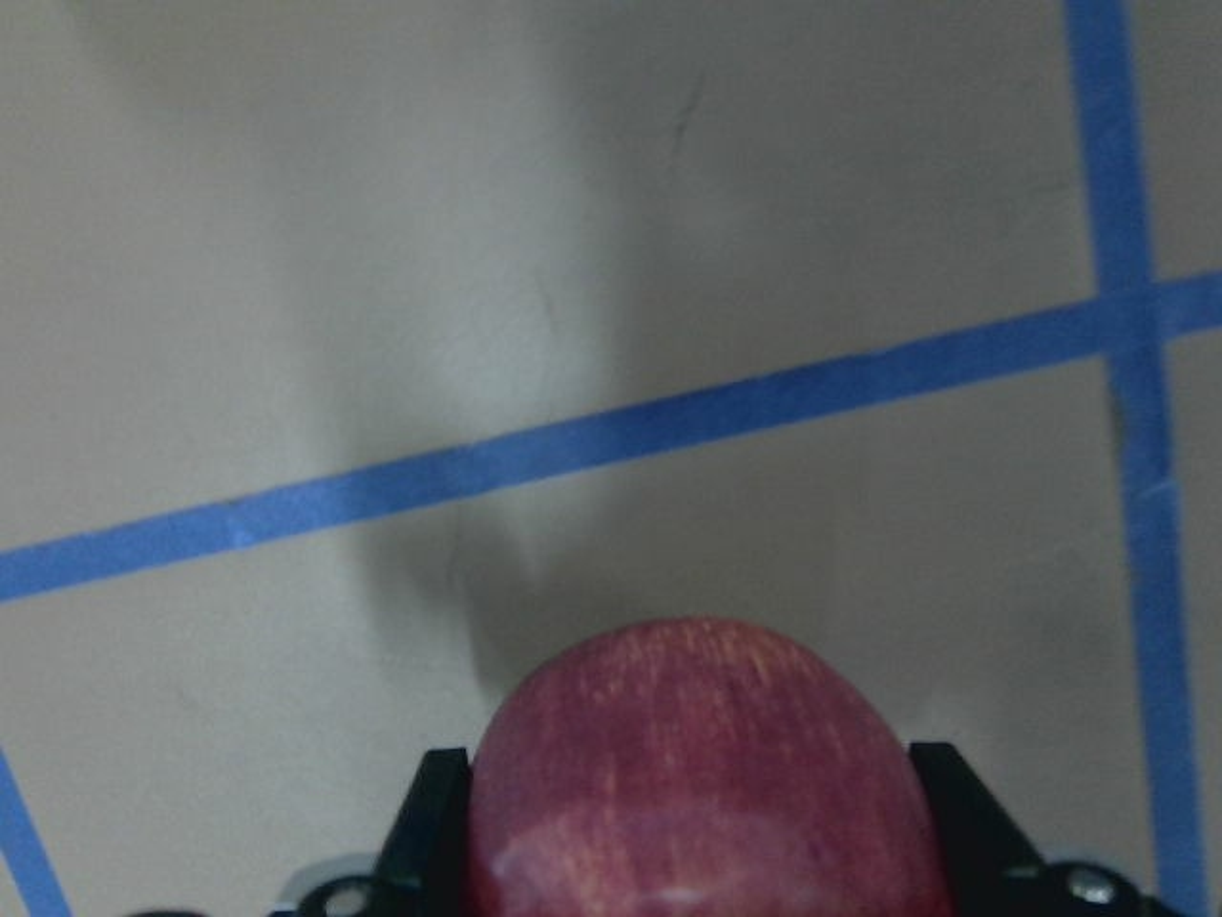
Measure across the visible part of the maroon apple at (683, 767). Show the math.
Physical size ≈ 6.6 cm
Edges: (474, 767), (911, 767)
Apparent size = 911 - 474 = 437 px
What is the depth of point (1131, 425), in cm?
15.8
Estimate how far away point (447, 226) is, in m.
0.15
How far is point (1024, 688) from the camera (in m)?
0.17
